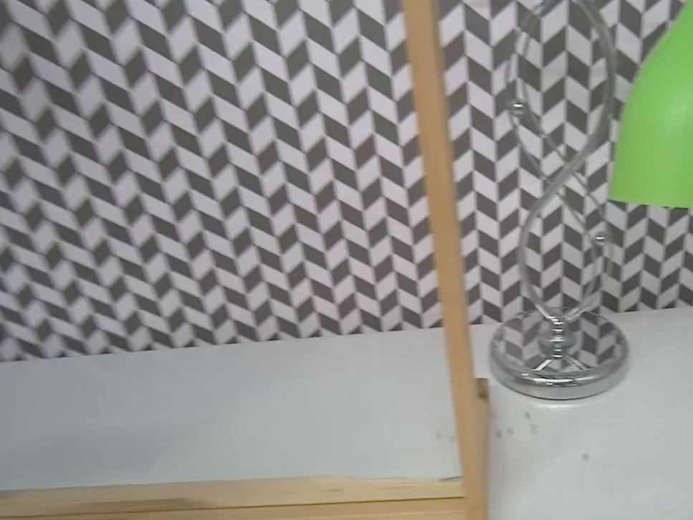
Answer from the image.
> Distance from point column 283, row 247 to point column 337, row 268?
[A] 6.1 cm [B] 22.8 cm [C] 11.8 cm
[A]
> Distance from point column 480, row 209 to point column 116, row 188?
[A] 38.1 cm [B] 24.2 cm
[A]
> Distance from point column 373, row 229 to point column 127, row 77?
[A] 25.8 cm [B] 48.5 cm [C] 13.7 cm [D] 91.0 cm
[A]
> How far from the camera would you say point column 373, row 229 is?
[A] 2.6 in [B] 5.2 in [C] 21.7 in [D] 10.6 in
[C]
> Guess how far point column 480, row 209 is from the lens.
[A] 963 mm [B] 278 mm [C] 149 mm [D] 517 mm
[D]
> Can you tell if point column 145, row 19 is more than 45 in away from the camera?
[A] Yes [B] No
[B]
